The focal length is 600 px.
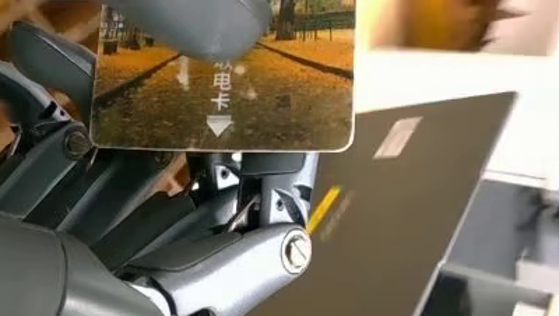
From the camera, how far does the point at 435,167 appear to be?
533 millimetres

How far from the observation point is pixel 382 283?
447 mm

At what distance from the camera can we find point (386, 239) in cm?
48.5

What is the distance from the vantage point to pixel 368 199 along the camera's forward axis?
0.539 m

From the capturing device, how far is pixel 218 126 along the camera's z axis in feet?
0.408

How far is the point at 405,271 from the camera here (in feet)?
1.461

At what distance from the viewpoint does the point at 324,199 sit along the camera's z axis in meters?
0.569

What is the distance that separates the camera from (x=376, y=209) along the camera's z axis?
20.51 inches
